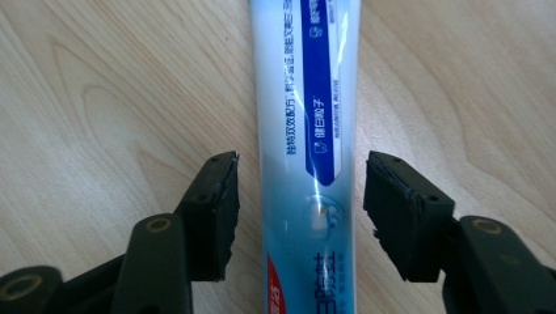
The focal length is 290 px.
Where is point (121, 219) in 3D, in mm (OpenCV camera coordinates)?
(-77, 31, 140)

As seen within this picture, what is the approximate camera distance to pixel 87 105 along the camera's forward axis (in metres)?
0.142

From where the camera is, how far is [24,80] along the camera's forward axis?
0.468ft

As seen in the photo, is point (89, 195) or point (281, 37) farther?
point (89, 195)

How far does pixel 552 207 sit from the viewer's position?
135 millimetres

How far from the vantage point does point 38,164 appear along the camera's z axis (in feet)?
0.465

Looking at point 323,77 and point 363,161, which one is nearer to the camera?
point 323,77

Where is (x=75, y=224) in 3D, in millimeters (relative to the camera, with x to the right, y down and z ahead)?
(-100, 34, 141)

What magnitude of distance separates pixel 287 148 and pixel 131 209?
8.6 cm

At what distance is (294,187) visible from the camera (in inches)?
4.45

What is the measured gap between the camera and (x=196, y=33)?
14.1 cm

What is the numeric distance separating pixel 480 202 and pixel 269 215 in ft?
0.336

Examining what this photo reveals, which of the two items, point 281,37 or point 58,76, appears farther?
point 58,76

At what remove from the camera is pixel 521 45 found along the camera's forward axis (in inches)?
5.39

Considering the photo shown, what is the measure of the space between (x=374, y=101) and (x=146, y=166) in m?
0.116

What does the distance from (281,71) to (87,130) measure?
0.102 metres

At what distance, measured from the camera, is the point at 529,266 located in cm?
5.4

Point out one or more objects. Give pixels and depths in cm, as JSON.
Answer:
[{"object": "white-and-blue plastic toothpaste tube", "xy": [306, 131], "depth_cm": 11.2}]
